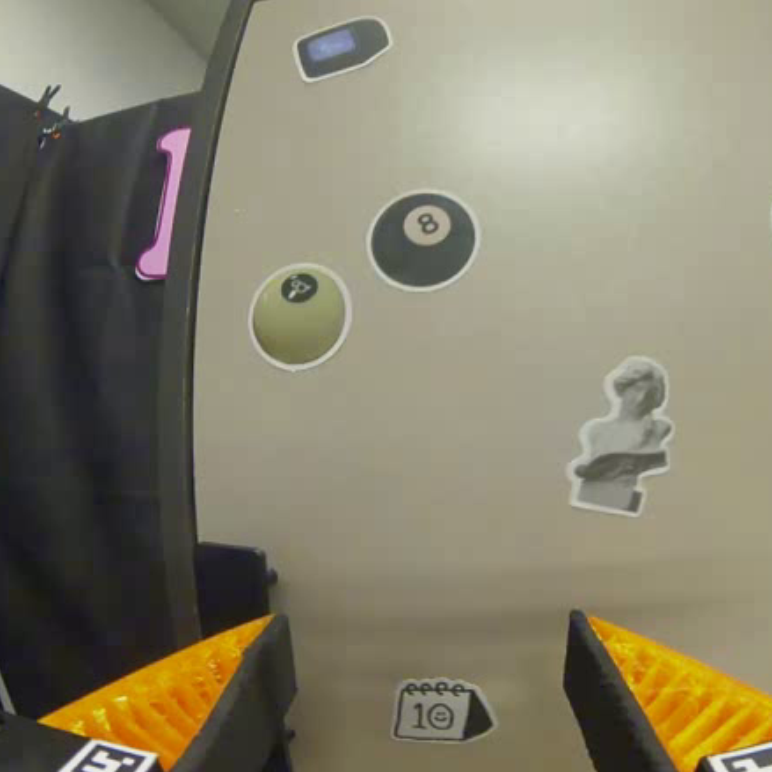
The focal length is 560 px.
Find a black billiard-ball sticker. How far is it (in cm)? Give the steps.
Position in the image: (426, 225)
Edges: (368, 240), (477, 240)
Size in pixels = 477 − 368 = 109 px
Physical size ≈ 4.5 cm
Distance from the camera = focal length × physical size / size in pixels = 560 × 4.5 / 109 = 23.1 cm
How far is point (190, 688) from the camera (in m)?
0.10
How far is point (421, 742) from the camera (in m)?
0.20
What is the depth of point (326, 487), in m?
0.22
